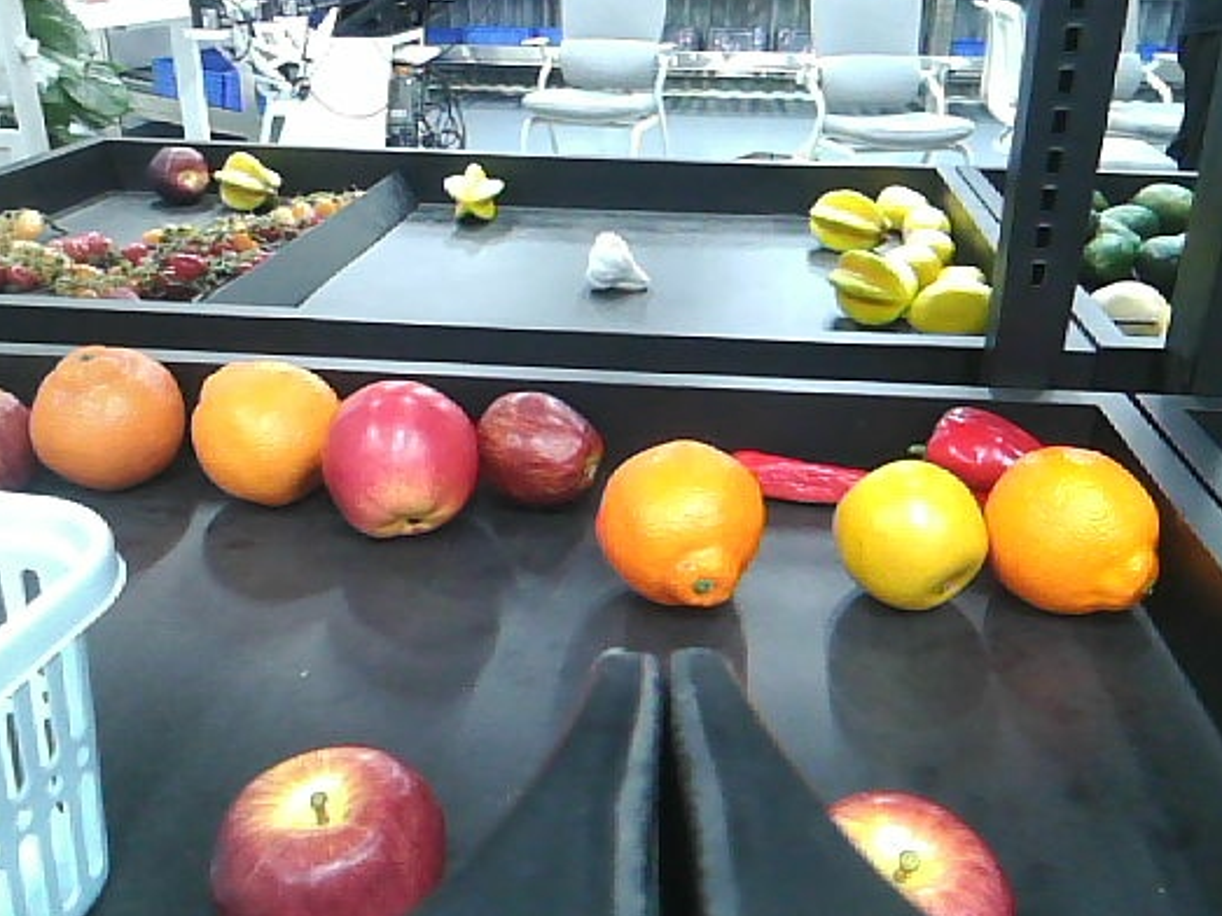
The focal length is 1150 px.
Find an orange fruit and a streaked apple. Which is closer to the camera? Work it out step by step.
Orange fruit: at (678, 526), depth ≈ 59.6 cm
Streaked apple: at (403, 445), depth ≈ 66.4 cm
Compare the depths: 59.6 < 66.4
Closer: orange fruit
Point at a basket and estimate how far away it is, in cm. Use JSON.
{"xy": [19, 568], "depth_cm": 44.1}
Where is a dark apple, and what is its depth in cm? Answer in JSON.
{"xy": [330, 847], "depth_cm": 38.4}
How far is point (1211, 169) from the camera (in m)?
0.769
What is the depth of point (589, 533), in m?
0.714
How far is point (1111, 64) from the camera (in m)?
0.732
